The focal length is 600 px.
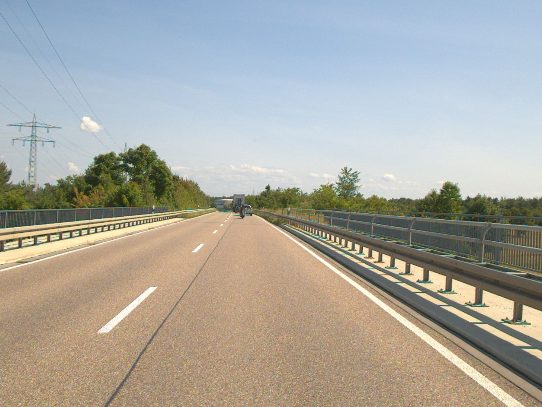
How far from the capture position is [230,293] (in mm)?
10309

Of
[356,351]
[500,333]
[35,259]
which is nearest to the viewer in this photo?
[356,351]

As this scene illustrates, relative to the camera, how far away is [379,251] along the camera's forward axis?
51.4 feet

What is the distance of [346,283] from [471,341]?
482 cm

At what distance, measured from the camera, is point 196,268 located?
13909 mm

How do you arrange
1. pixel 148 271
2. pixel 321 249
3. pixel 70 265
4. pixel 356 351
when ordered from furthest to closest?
1. pixel 321 249
2. pixel 70 265
3. pixel 148 271
4. pixel 356 351

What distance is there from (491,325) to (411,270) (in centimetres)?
591

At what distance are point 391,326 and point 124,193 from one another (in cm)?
5276

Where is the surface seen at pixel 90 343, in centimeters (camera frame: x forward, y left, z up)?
(644, 194, -144)

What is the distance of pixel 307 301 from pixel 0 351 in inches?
185

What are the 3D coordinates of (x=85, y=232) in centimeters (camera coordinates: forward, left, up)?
(2587, 805, -121)

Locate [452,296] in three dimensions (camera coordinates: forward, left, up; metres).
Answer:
(9.66, -2.90, -1.42)

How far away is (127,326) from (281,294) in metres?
3.36

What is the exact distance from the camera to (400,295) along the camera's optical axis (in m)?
10.1

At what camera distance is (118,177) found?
236ft

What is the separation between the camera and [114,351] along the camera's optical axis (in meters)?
6.20

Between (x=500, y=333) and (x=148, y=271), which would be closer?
(x=500, y=333)

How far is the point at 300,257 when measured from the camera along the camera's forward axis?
16.9 meters

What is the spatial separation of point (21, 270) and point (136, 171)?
56.4 meters

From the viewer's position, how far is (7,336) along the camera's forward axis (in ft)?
22.2

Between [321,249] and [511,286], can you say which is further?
[321,249]

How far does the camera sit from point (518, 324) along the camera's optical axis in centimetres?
742

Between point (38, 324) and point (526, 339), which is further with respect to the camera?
point (38, 324)
